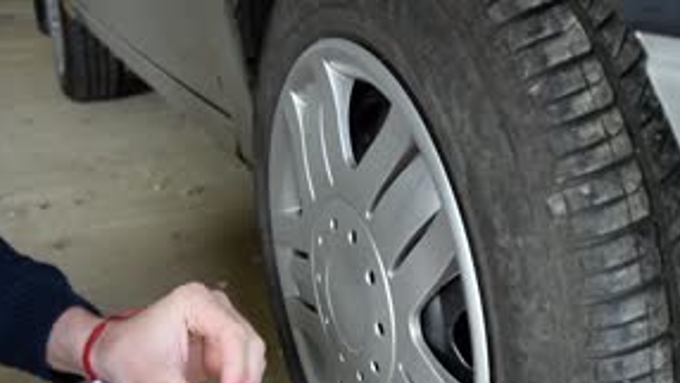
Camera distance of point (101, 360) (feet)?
approximately 3.9 ft
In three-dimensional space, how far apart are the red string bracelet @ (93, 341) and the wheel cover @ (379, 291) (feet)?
approximately 0.7 ft
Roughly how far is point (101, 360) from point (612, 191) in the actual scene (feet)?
approximately 1.2 ft
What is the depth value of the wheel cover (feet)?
approximately 4.2 ft
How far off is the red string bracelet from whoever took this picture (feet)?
approximately 4.0 ft
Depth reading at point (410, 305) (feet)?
approximately 4.1 ft
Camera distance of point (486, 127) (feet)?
approximately 3.7 ft
